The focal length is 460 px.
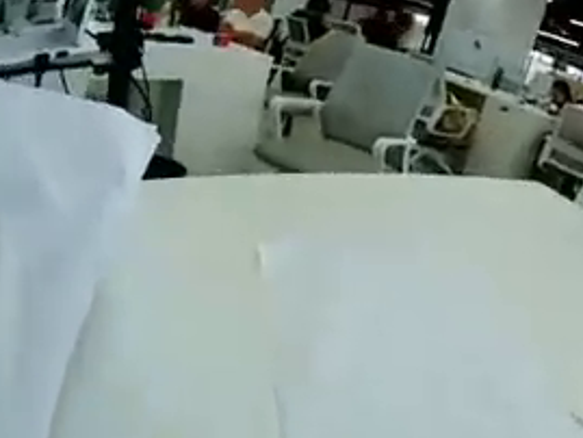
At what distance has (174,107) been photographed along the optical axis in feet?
6.054

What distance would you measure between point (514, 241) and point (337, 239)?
0.874 feet

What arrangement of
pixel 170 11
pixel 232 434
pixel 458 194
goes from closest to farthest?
pixel 232 434
pixel 458 194
pixel 170 11

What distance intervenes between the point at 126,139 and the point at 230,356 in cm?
15.6

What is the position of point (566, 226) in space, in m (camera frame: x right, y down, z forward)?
(0.464, 0.001, 0.676)

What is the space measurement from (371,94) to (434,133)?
1.384m

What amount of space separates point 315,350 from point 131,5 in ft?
1.874

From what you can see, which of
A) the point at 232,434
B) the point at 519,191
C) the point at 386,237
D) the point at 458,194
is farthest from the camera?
the point at 519,191

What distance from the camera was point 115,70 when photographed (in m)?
0.650

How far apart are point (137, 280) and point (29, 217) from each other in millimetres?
120

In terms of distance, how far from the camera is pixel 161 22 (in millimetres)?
2593

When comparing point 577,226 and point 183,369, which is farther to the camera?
point 577,226

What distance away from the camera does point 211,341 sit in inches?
11.62

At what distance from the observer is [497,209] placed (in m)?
0.661

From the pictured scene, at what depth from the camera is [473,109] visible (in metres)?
3.412

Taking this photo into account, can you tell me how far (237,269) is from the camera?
14.95 inches

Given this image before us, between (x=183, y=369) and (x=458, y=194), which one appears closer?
(x=183, y=369)

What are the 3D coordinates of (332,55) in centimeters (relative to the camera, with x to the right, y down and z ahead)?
(21.6, -101.3, 268.5)

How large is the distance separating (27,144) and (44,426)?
6.56 inches

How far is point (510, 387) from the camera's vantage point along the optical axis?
0.292m

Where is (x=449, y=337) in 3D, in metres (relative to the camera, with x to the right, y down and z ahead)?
(0.126, 0.094, 0.340)

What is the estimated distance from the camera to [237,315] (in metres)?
0.324

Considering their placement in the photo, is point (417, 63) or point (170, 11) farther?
point (170, 11)
